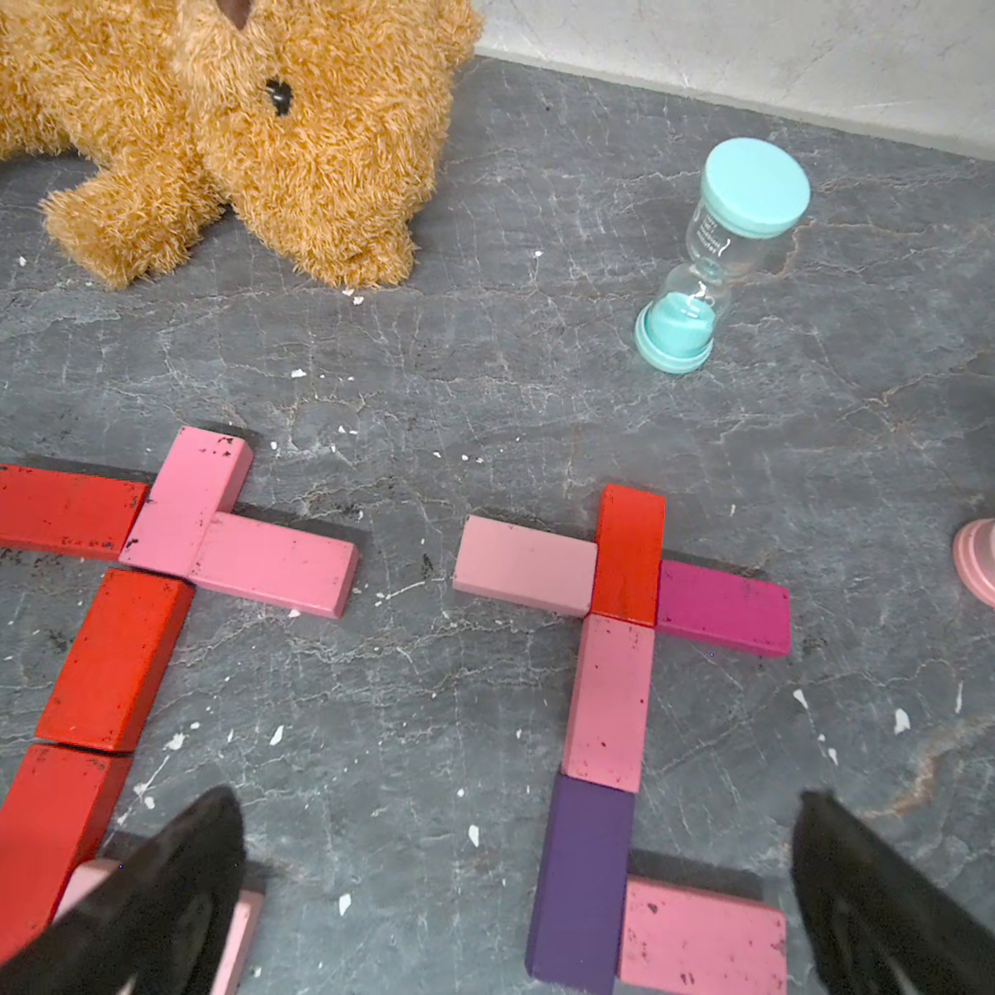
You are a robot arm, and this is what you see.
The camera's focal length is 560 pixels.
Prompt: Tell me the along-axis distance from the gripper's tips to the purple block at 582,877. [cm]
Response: 6.1 centimeters

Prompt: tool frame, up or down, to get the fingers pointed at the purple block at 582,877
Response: down

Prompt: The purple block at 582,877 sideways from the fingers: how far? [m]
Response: 0.019 meters to the right

